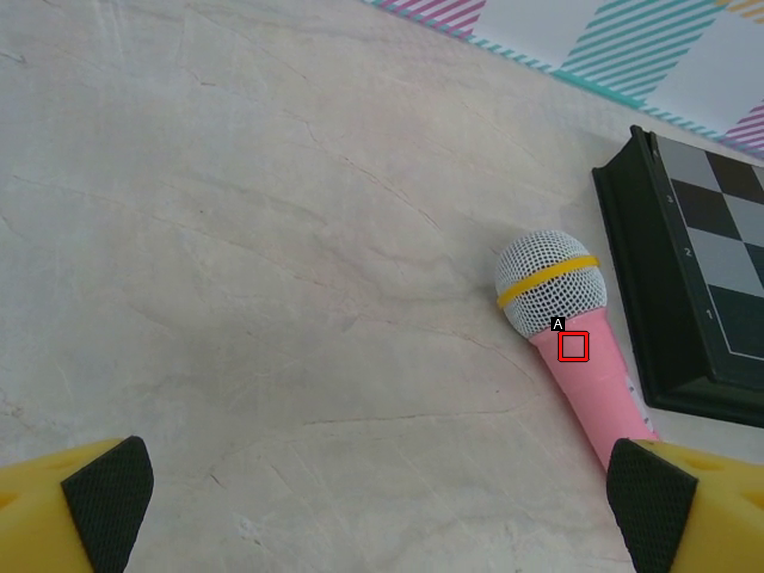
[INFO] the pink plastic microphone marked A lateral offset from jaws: 9.0 centimeters to the right
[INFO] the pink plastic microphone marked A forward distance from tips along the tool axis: 11.2 centimeters
